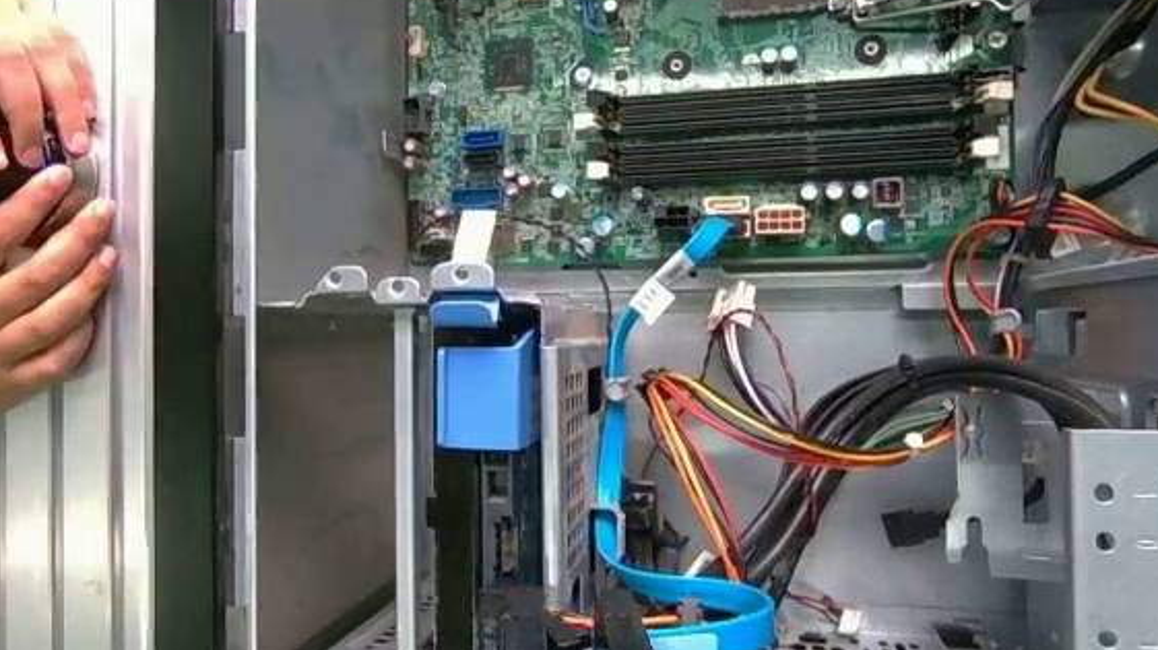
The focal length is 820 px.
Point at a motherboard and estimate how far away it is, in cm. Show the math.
Location: (688, 11)
Endpoints: (407, 35), (1014, 35)
Apparent size = 1014 − 407 = 607 px
Physical size ≈ 24.3 cm
Distance = focal length × physical size / apparent size = 820 × 24.3 / 607 = 32.8 cm
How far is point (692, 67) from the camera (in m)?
0.33
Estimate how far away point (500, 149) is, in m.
0.35
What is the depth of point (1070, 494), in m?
0.17
